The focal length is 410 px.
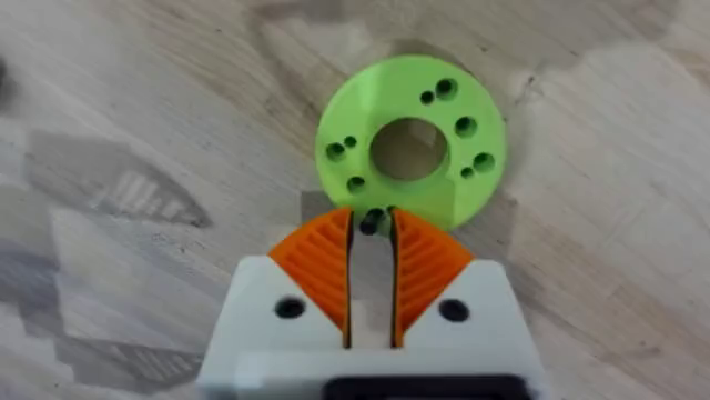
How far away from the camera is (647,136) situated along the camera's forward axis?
194mm

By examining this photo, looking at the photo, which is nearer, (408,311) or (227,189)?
(408,311)

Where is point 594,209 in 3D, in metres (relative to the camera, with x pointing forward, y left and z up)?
(0.210, -0.121, -0.008)

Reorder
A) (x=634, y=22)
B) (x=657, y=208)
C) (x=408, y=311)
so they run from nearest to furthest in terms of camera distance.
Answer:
(x=408, y=311)
(x=634, y=22)
(x=657, y=208)

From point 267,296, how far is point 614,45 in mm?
181

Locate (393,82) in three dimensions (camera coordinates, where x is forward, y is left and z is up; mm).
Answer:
(173, -14, 48)

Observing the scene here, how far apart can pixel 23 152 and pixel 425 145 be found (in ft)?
0.71

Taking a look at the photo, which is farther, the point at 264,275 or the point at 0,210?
the point at 0,210

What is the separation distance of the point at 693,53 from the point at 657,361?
0.18 metres

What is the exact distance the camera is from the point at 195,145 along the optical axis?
0.21 m

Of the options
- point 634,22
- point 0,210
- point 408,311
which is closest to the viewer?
point 408,311

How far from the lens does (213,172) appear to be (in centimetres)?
21.7

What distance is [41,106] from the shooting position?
8.27 inches

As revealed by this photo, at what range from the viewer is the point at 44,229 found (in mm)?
240

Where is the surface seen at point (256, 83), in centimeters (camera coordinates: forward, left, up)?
(19.7, 5.0, 5.4)

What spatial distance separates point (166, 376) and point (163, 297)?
0.07 meters

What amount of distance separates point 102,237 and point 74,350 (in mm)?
99

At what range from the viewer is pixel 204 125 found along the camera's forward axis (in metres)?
0.21

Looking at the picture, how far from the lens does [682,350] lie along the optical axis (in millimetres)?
241

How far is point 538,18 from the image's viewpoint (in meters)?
0.18

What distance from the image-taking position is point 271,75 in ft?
0.64

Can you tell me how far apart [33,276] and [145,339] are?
0.08 metres

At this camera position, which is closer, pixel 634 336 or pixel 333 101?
pixel 333 101
